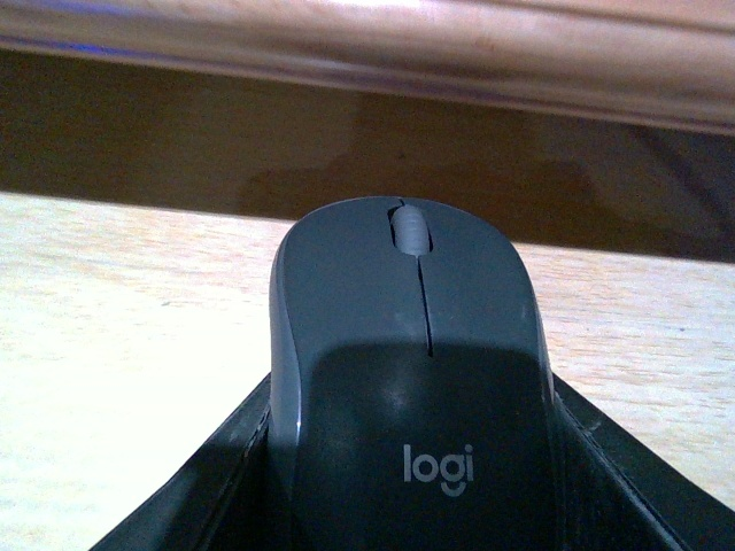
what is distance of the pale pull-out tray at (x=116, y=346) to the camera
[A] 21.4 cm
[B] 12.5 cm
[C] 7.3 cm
B

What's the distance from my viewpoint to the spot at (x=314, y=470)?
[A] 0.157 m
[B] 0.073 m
B

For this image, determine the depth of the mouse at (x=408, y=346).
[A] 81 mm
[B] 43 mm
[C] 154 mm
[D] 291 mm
A

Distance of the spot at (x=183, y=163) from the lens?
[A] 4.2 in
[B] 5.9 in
B

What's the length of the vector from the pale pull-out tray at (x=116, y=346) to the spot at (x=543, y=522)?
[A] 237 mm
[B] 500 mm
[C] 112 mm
C

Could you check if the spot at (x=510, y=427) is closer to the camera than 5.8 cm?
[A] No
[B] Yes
A

